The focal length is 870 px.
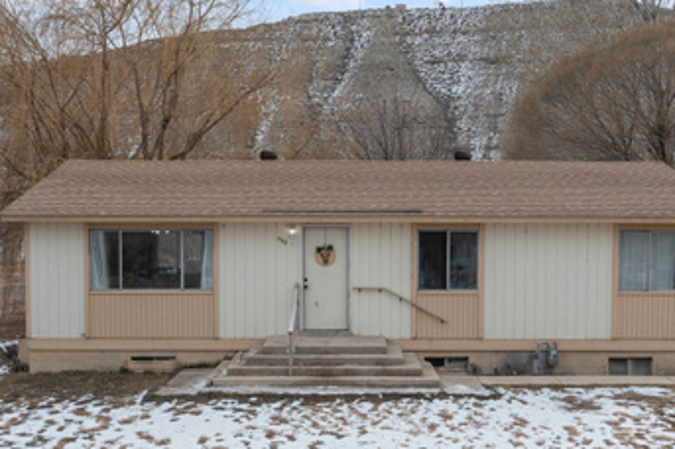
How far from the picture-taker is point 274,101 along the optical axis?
21885mm

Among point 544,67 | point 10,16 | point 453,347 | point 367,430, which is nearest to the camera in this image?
point 367,430

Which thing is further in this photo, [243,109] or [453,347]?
[243,109]

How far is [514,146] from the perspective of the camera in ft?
113

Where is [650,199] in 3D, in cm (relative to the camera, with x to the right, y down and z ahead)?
(526, -41, 1454)

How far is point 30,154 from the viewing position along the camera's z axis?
19.1 meters

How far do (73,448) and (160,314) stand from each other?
5.01 meters

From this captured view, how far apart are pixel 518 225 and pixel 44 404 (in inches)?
308

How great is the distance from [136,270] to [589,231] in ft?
24.6

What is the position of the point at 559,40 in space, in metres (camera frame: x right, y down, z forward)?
(10.80, -8.88, 42.61)

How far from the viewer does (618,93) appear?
3139cm

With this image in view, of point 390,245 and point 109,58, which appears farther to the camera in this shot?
point 109,58

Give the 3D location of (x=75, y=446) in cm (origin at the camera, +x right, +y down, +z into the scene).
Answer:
(-289, 245, 951)

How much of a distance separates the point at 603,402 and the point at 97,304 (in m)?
8.12

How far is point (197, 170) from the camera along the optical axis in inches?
641

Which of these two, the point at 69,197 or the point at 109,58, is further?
the point at 109,58

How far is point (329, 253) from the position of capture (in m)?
14.4

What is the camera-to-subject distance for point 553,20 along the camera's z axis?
4360 centimetres

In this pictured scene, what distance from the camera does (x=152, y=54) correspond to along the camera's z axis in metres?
20.8

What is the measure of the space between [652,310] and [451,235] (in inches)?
140

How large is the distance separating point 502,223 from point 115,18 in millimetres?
10924

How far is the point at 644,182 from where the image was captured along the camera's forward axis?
51.2 ft

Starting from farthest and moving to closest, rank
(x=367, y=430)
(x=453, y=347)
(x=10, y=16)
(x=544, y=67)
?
(x=544, y=67) → (x=10, y=16) → (x=453, y=347) → (x=367, y=430)
